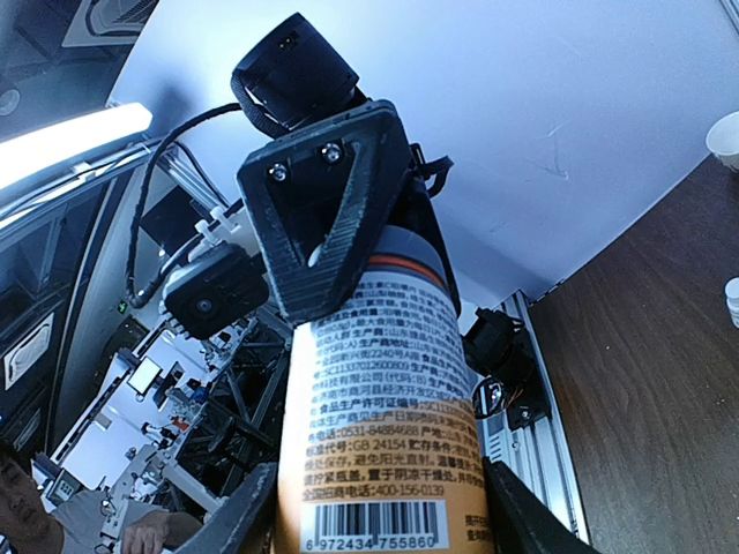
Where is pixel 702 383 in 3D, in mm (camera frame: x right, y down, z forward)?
(371, 124, 323)

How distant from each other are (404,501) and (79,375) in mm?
6411

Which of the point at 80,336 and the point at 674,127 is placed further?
the point at 80,336

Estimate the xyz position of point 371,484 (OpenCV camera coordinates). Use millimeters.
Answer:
(-1, 39, 66)

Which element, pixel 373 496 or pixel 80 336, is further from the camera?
pixel 80 336

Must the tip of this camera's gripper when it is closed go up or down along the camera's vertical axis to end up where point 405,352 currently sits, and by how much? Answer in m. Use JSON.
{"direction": "up", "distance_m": 0.036}

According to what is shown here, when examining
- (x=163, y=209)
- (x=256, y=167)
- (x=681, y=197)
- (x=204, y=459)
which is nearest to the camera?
(x=256, y=167)

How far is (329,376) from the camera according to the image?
0.09 metres

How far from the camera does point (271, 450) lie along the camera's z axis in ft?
9.26

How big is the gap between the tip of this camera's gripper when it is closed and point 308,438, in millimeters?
30

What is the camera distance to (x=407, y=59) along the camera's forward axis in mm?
573

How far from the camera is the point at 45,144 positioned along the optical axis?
38.1 centimetres

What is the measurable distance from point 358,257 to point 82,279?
4.83 metres

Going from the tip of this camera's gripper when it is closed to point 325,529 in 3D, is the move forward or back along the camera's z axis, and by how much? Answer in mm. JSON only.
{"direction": "back", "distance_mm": 32}

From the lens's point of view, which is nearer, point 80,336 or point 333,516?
point 333,516

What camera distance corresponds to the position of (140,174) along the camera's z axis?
3.50 meters

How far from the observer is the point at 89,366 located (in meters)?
4.72

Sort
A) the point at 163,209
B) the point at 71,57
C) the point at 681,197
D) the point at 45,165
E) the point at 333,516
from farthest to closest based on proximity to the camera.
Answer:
the point at 71,57 > the point at 163,209 > the point at 681,197 > the point at 45,165 > the point at 333,516

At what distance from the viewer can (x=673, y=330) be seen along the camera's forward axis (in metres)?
0.40

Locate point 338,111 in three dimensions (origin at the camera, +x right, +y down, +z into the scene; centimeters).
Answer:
(-2.1, -9.3, 21.0)

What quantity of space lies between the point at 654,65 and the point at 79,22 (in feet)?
7.96

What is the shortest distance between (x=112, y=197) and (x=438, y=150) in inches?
153.53

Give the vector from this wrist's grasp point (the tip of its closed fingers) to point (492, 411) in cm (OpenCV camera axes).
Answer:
(18.5, 16.4, 48.7)

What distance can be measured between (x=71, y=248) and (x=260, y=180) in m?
4.22

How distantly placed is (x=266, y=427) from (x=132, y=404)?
1340 millimetres

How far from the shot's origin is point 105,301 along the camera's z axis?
4.38m

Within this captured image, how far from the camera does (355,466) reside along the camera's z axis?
0.07 metres
